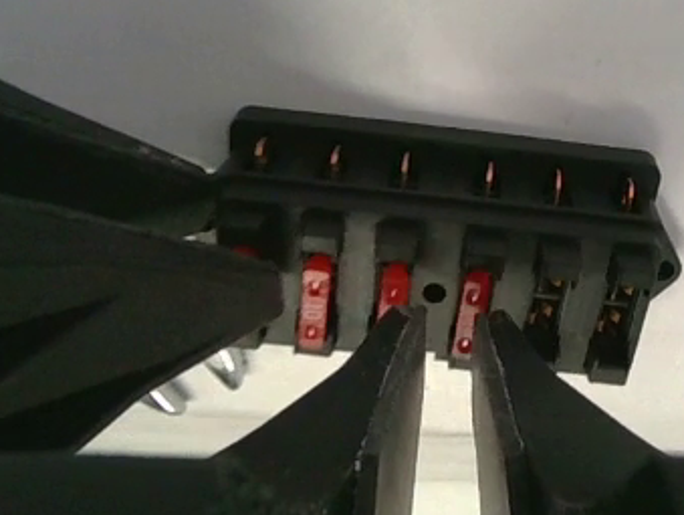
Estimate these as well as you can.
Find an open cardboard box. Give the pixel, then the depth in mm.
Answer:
I don't see an open cardboard box.
Give the depth of the surface at (x=624, y=194) relative to the camera.
Answer:
163mm
Find the fuse box. Give the pixel, then the depth in mm.
Answer:
(x=442, y=136), 167mm
